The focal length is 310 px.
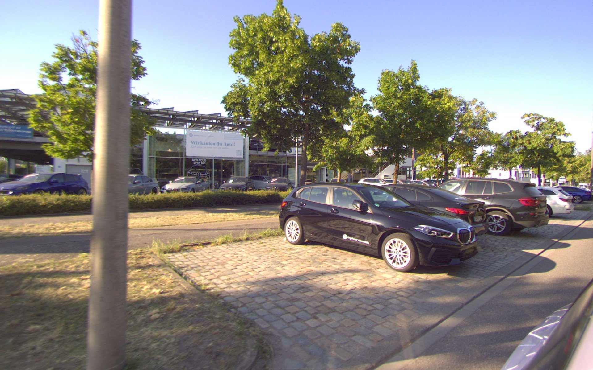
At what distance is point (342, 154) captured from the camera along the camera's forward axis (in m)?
20.9

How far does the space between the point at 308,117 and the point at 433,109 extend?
7857mm

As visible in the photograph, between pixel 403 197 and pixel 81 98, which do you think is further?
pixel 81 98

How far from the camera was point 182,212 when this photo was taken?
1162 cm

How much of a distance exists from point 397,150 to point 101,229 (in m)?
14.1

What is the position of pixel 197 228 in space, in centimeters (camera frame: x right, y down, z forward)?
(-259, 125, 838)

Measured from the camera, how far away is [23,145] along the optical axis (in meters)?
27.9

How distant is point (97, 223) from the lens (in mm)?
8748

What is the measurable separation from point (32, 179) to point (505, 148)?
45733mm

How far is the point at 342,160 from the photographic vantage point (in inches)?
848

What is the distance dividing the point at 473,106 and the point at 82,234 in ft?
80.5

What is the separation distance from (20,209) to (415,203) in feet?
38.8

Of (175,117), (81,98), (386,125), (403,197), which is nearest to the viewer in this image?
(403,197)

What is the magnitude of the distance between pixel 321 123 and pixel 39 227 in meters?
9.11

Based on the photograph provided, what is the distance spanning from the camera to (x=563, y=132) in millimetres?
20884

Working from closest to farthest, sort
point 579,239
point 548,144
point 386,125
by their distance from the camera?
1. point 579,239
2. point 386,125
3. point 548,144

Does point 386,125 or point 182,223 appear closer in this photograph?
point 182,223

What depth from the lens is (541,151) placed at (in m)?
21.6

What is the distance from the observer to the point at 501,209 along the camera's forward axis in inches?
351

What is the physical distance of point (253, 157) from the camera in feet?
125

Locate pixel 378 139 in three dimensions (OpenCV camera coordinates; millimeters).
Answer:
(4647, -2183, 16610)

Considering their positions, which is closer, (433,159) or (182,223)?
(182,223)

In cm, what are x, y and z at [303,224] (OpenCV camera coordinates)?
(24, 94, 700)
